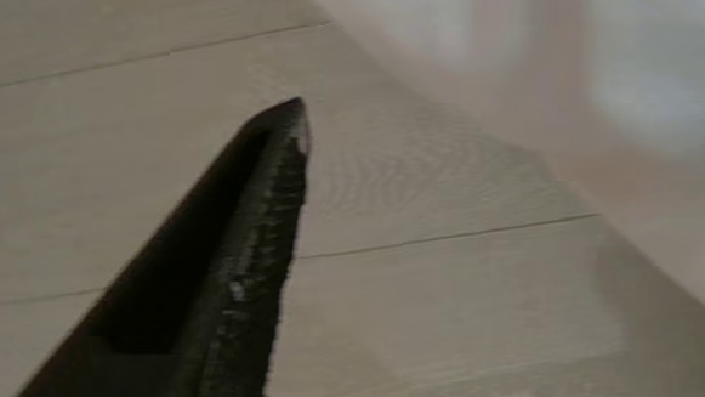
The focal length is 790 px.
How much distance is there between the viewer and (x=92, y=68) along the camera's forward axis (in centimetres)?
73.6

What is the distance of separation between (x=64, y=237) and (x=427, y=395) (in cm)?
35.3

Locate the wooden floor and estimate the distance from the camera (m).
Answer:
(67, 140), 0.746 m

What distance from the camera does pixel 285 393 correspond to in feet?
2.294

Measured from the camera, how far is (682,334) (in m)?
0.581

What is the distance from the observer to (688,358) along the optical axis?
58.2cm

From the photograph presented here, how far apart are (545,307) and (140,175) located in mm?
366

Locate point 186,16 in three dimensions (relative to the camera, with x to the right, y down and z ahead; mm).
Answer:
(-140, -158, 706)

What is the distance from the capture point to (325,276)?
0.675 metres

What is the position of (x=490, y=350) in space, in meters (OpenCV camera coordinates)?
(0.113, 0.123, 0.635)

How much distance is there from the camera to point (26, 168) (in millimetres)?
760

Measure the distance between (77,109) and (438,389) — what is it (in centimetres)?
40.2

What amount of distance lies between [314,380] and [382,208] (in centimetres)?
16.1

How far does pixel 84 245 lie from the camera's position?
0.747 m

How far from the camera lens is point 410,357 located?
658mm
